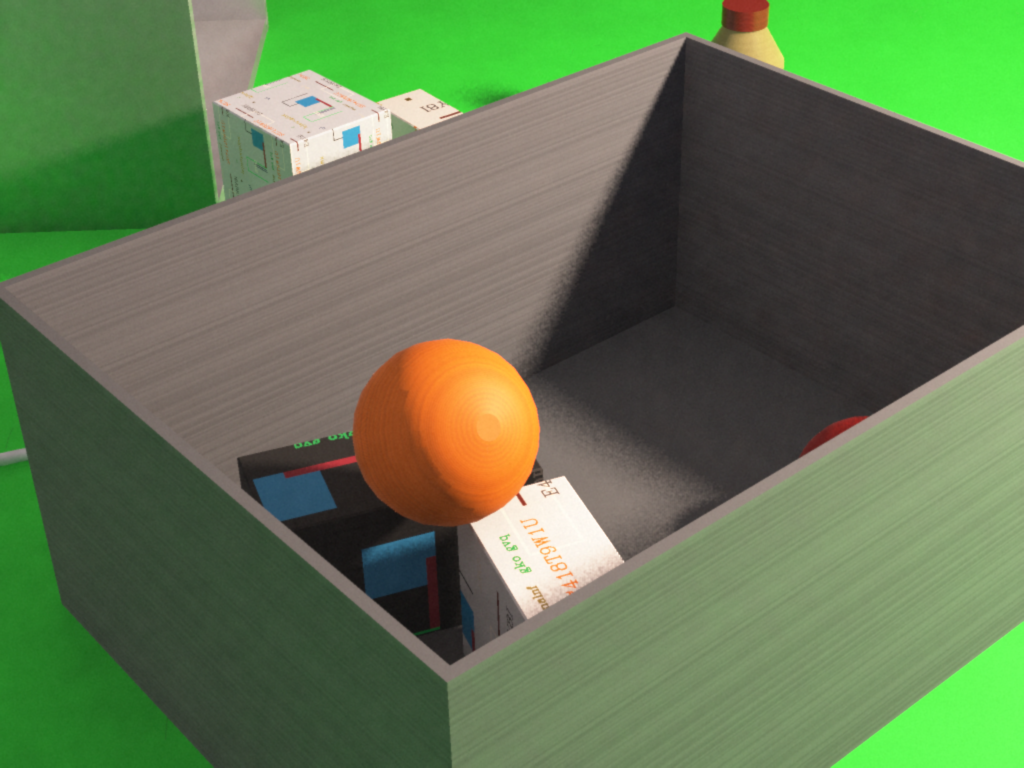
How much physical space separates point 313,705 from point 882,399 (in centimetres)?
41.0

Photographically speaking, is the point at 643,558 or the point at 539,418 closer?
the point at 643,558

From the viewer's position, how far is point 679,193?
0.909m

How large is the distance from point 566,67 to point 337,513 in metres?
0.669

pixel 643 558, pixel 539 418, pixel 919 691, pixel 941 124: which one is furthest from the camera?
pixel 941 124

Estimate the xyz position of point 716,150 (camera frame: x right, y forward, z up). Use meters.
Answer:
(0.111, 0.873, 0.126)

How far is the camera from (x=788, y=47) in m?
1.281

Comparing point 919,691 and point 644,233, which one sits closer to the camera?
point 919,691

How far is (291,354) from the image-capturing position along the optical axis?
2.522ft

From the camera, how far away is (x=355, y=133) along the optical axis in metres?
0.901

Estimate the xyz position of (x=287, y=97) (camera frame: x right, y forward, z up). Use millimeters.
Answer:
(-129, 927, 165)

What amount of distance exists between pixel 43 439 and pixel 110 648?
104mm

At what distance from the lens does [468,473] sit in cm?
60.9

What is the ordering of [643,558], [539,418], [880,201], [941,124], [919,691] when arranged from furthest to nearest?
[941,124] > [539,418] > [880,201] > [919,691] > [643,558]

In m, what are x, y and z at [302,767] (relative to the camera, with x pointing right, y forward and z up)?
(-0.075, 0.580, -0.138)

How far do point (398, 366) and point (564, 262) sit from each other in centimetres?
26.6

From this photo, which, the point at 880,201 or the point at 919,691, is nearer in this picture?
the point at 919,691

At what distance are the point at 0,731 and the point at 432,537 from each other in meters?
0.199

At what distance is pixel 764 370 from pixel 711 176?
0.111m

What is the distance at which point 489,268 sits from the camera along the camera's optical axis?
0.833 metres

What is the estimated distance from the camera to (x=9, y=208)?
1.039 meters

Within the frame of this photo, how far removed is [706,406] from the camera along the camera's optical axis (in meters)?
0.864

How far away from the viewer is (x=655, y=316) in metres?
0.941
